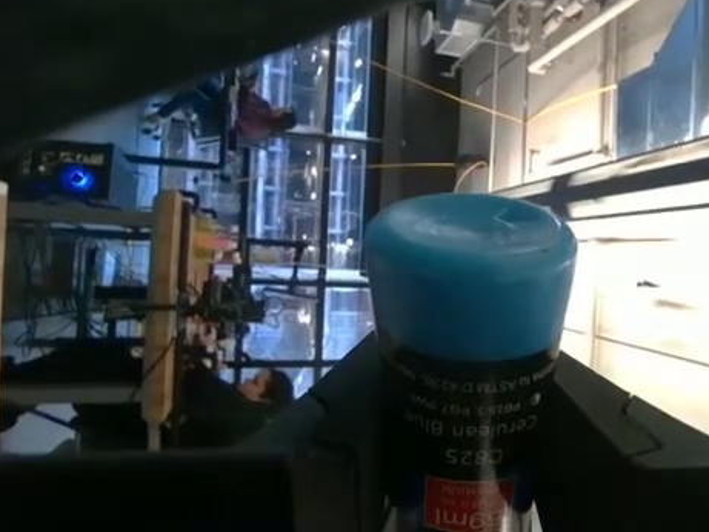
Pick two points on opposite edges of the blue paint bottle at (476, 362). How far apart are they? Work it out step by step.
True size ≈ 2.7 cm
Opposite edges: (385, 362), (554, 362)
Size in the image = 554 − 385 = 169 px
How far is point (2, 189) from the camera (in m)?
0.573
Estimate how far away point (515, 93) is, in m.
3.835
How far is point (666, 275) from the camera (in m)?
2.561
